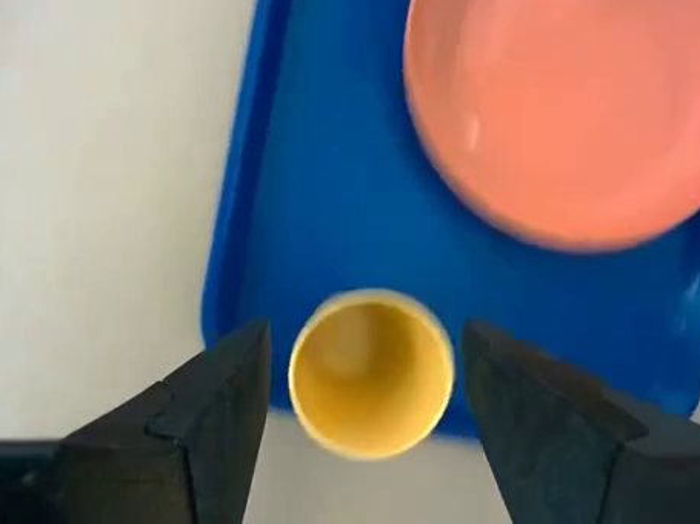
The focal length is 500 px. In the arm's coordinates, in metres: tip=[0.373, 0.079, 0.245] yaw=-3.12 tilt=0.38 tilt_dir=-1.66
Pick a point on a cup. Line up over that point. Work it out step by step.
Cup: pixel (373, 355)
Spot straight below the gripper: (322, 288)
Gap right in the image ≈ 0.033 m
Gap up in the image ≈ -0.045 m
Image right, in the arm's axes = (cos(yaw), sin(yaw)) = (cos(-3.12), sin(-3.12)) = (-1.000, -0.022)
Image up, in the arm's axes = (-sin(yaw), cos(yaw)) = (0.022, -1.000)
Move = gap right · image right + gap up · image up = 0.033 · (-1.000, -0.022) + (-0.045) · (0.022, -1.000) = (-0.034, 0.044) m
New position = tip + move = (0.373, 0.079) + (-0.034, 0.044) = (0.339, 0.123) m
Distance to move = √((-0.034)² + 0.044²) = 0.056 m
Lined up to begin with (within 0.02 m)? 0.056 ≥ 0.02, so no
